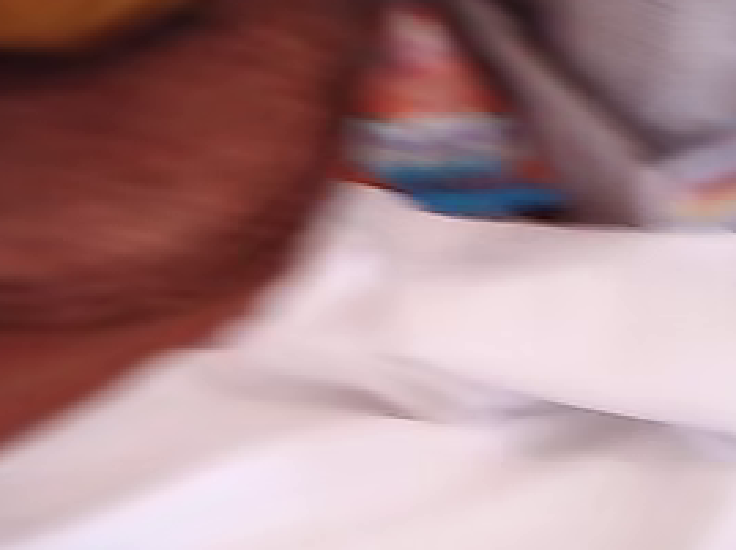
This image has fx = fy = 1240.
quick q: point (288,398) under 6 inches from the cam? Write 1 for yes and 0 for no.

0

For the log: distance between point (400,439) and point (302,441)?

Roughly 1.1 inches

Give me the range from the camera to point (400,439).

Roughly 13.6 inches

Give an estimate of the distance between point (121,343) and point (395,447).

Roughly 3.9 inches

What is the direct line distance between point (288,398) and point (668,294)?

Roughly 4.4 inches

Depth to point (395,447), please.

Roughly 13.6 inches

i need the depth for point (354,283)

Roughly 14.4 inches

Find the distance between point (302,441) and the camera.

Roughly 13.7 inches

